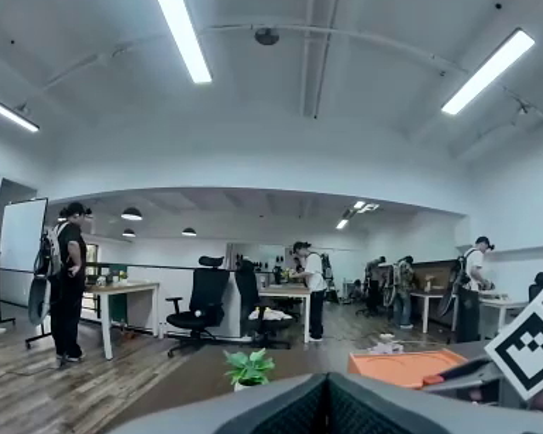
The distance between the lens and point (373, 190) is 3.0 metres.
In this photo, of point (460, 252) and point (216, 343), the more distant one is point (460, 252).
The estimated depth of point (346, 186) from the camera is 3.0 metres.
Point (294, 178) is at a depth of 3.1 metres.
